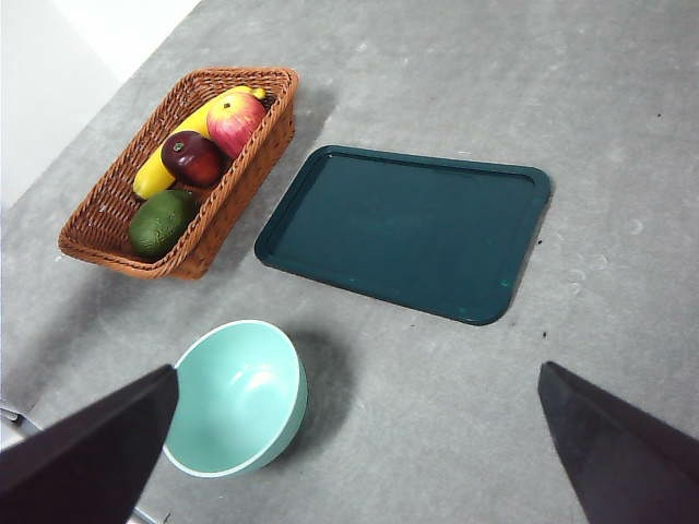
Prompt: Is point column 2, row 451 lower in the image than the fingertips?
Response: Yes.

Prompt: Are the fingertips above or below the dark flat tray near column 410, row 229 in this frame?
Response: In the frame, the fingertips are below the dark flat tray near column 410, row 229.

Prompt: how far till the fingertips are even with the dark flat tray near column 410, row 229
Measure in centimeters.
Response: Something like 34.1 centimeters.

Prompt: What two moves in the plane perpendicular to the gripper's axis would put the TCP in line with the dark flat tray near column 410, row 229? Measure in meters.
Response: Go 0.049 meters to the right and 0.069 meters down.

